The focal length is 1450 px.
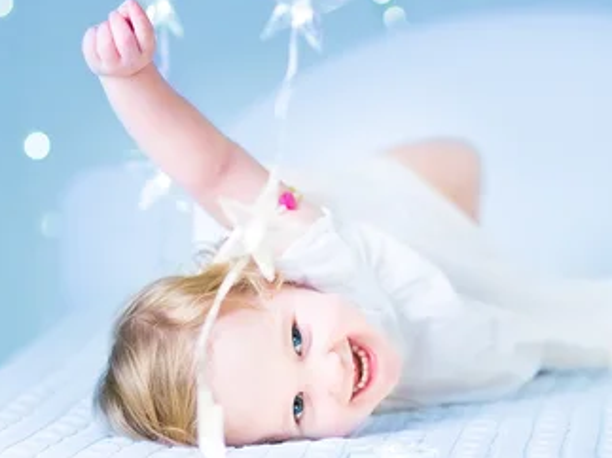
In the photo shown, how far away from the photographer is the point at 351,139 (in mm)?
2358

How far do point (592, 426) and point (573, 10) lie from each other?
41.4 inches

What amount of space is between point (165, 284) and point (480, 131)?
2.99 feet

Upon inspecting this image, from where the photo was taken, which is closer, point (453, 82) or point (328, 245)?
point (328, 245)

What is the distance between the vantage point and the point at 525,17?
7.68 ft

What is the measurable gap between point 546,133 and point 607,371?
661 mm

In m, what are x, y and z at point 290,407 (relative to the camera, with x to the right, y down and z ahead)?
(-0.01, 0.17, 1.42)

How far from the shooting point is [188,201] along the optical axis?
7.72 ft

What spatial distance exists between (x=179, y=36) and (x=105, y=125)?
189 millimetres

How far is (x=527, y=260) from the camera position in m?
2.34

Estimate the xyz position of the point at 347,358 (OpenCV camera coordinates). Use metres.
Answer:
(0.04, 0.13, 1.47)

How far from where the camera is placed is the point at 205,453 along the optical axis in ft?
3.94

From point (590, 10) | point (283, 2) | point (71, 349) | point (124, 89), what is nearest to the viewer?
point (283, 2)

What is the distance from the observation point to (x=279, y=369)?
1.40 m

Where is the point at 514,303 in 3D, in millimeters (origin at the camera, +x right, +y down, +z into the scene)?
(276, 99, 1913)

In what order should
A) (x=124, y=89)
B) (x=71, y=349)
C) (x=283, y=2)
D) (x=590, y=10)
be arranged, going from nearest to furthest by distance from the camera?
(x=283, y=2)
(x=124, y=89)
(x=71, y=349)
(x=590, y=10)

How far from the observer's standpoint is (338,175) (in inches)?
80.2

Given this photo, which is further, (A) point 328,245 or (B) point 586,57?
(B) point 586,57

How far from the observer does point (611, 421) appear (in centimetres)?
147

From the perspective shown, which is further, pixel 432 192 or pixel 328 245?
pixel 432 192

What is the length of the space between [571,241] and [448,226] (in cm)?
42

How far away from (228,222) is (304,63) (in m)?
0.63

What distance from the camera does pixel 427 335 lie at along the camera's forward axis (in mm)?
1717
